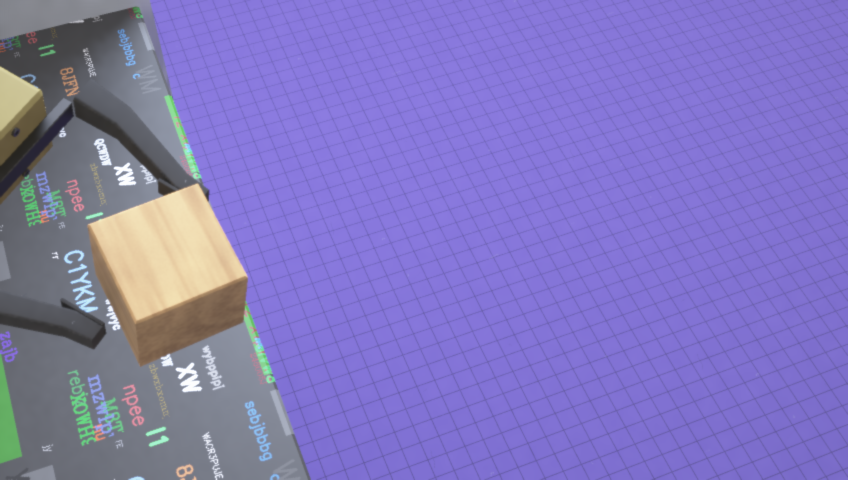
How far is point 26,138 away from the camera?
566 mm

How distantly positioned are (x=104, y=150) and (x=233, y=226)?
2.494 ft

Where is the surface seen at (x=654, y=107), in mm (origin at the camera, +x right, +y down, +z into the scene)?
(365, -210, 1757)

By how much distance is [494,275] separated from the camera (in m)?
1.565

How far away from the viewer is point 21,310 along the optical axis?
0.524 meters

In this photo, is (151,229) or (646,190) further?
(646,190)

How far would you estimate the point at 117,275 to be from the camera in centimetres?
51.8

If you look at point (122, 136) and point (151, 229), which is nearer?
point (151, 229)

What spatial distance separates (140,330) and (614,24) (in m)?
1.478

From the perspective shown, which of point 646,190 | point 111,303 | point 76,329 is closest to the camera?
point 76,329

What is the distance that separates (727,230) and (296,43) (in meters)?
0.751

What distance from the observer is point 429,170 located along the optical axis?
1.674m

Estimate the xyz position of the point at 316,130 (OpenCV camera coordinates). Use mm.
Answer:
(-166, -169, 1716)

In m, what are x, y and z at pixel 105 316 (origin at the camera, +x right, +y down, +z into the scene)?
(-0.218, 0.052, 0.762)

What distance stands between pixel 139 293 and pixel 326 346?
98.4cm

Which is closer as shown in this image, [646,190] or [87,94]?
[87,94]

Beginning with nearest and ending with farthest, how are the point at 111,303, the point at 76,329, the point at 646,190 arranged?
the point at 76,329 < the point at 111,303 < the point at 646,190

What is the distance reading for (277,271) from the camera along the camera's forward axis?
5.124ft

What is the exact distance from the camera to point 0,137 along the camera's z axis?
543 mm

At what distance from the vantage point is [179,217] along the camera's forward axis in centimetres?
53.7

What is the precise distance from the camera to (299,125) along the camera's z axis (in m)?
1.722
